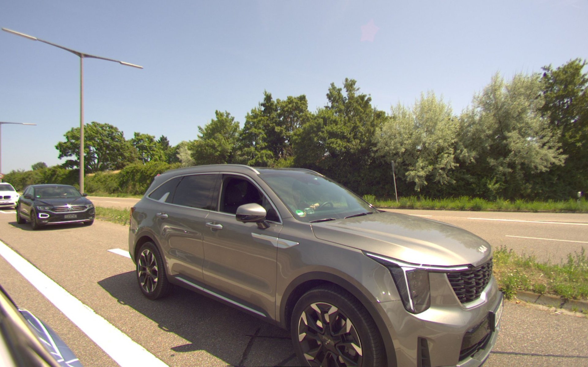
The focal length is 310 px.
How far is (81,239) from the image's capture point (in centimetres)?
852

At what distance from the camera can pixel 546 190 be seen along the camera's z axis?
20049mm

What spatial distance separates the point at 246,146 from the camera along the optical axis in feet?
96.7

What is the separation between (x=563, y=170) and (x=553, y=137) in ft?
7.31

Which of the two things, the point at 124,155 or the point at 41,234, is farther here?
the point at 124,155

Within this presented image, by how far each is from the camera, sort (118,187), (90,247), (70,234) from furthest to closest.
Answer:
(118,187)
(70,234)
(90,247)

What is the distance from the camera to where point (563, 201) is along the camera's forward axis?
20.1 meters

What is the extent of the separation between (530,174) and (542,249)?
18120mm

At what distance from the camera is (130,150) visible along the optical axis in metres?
72.0

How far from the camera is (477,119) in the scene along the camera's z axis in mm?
23827

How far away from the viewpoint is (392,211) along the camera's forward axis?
10.0 feet

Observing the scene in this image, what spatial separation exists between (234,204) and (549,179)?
2467 cm

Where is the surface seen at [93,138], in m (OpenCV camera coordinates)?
(-35.77, -7.84, 55.81)

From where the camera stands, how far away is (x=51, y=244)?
25.4 feet

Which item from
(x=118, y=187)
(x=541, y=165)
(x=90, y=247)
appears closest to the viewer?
(x=90, y=247)

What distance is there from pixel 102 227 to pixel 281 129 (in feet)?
67.5

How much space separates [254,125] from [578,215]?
969 inches

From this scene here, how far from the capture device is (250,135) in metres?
29.6

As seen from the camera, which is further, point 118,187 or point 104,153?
point 104,153

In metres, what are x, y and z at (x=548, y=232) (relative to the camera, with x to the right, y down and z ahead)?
(7.60, 1.43, 8.96)

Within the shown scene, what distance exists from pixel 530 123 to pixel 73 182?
7083 cm

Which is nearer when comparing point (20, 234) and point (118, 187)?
point (20, 234)

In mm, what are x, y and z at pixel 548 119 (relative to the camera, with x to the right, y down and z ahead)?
(15989, -3775, 18884)
